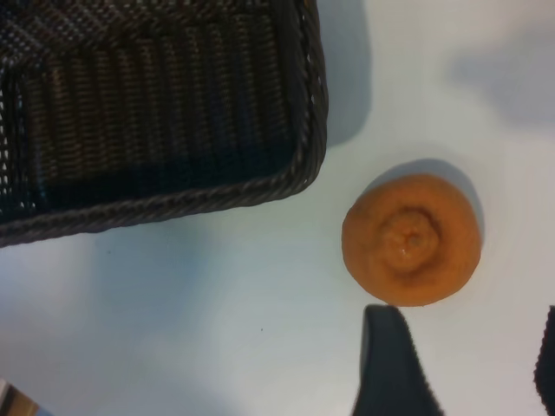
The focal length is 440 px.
The point at (375, 255) has a depth from the camera of 31.4 cm.
Looking through the camera, the point at (511, 329) is about 33.0 cm away.
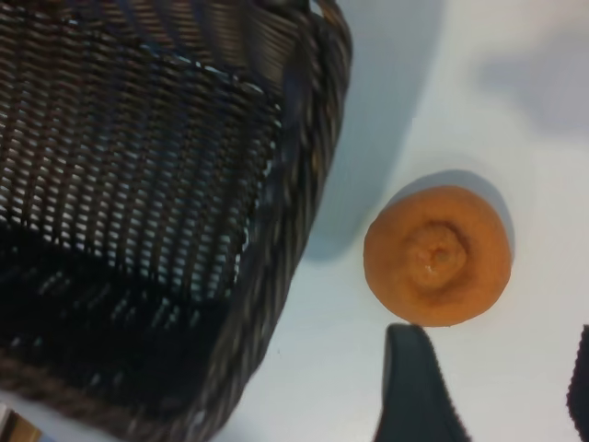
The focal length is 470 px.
The point at (185, 235) has a depth from the camera of 36.3 cm.
Looking through the camera, the point at (499, 87) is about 35.4 cm away.
